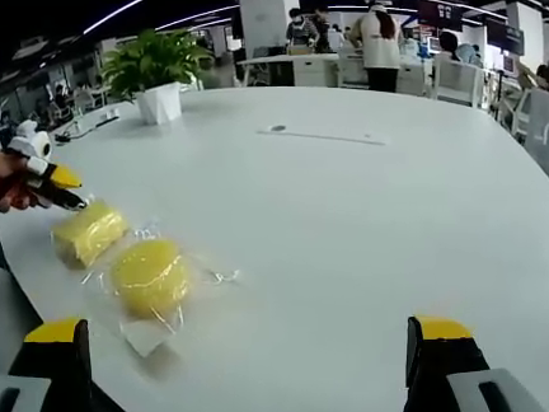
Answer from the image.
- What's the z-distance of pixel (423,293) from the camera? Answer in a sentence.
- The camera is separated from pixel (423,293) by 22.2 cm.
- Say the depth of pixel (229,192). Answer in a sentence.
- Pixel (229,192) lies at roughly 39.9 cm from the camera.
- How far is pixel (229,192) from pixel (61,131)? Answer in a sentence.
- Going straight from pixel (229,192) to pixel (61,131) covers 145.2 cm.
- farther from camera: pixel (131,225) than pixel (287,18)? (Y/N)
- N
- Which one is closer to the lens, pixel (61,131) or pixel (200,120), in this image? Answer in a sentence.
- Between pixel (61,131) and pixel (200,120), the lens is nearest to pixel (200,120).
